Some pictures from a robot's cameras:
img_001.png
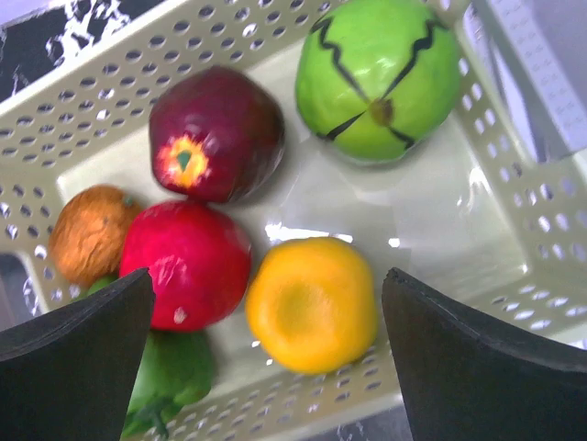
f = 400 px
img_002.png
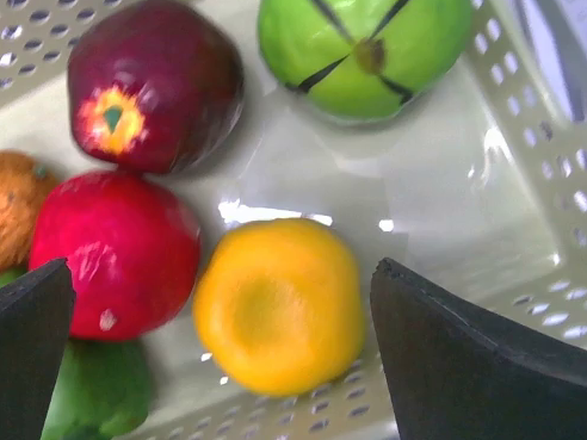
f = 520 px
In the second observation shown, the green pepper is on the left.
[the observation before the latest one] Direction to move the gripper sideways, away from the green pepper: right.
